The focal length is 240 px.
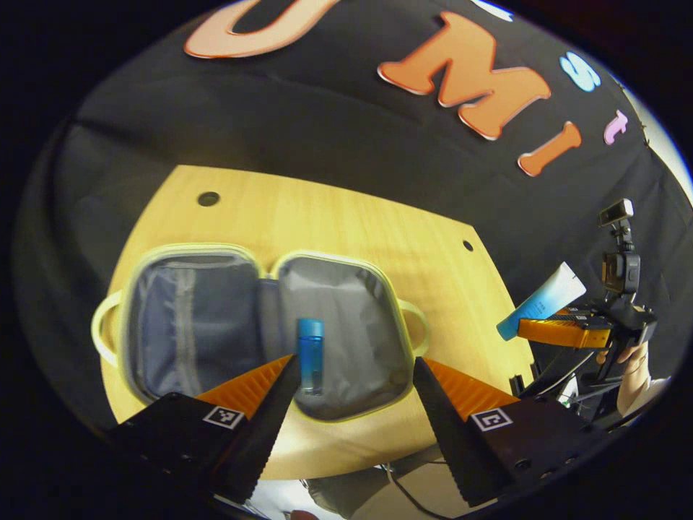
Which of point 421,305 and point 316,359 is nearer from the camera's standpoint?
point 316,359

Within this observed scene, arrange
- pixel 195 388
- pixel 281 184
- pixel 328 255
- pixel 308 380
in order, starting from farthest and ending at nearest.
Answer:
pixel 281 184 > pixel 328 255 > pixel 308 380 > pixel 195 388

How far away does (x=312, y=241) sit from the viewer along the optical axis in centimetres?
52.3

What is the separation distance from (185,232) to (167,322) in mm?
227

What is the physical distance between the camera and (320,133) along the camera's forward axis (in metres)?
0.469

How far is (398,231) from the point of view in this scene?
675 millimetres

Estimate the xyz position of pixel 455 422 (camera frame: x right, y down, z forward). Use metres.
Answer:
(0.045, 0.078, 0.066)

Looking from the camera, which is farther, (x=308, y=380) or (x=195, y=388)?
(x=308, y=380)

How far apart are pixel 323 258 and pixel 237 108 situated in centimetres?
42.6

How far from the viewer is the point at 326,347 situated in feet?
1.197

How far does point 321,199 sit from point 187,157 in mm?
414

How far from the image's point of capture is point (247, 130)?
422mm

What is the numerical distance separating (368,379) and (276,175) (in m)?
0.622

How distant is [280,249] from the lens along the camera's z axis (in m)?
0.472

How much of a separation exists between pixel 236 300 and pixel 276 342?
0.100 meters

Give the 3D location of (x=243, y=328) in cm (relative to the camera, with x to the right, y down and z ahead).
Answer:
(-15.5, 11.5, 30.7)

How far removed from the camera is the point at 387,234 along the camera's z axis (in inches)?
25.32

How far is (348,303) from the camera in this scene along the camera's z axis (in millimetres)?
443

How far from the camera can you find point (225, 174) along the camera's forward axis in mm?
541

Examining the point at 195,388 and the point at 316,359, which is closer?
the point at 195,388

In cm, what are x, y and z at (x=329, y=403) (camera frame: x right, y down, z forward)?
(-3.0, 25.4, 29.6)

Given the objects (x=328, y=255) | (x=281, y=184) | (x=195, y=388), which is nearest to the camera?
(x=195, y=388)

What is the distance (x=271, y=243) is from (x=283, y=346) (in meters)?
0.252
